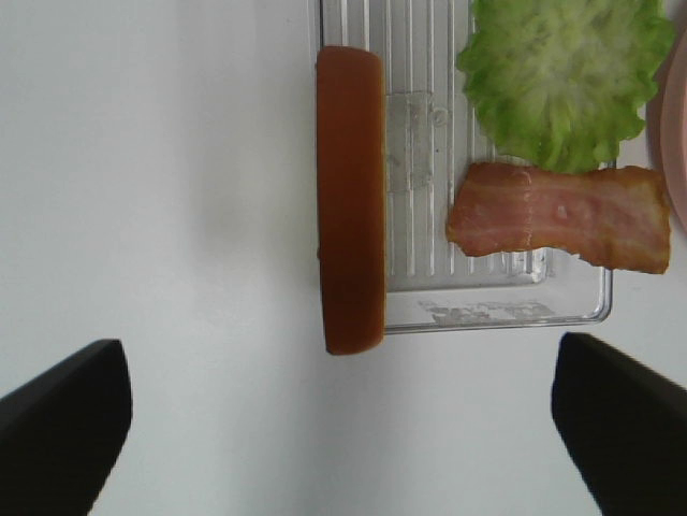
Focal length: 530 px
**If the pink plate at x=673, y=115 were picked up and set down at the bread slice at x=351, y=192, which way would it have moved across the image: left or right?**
Left

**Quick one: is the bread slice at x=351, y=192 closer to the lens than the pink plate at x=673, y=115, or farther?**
Closer

